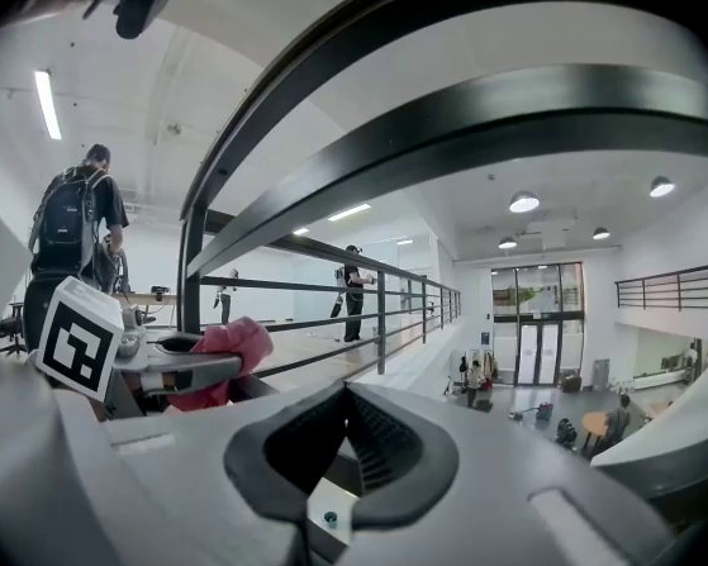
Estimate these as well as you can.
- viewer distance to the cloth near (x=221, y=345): 0.19 meters.
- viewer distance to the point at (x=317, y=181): 0.13 meters.
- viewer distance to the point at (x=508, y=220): 4.35 meters.
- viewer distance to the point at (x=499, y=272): 5.81 meters.
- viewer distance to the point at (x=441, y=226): 3.49 meters.
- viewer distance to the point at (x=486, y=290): 5.86 meters.
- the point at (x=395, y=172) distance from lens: 0.12 meters.
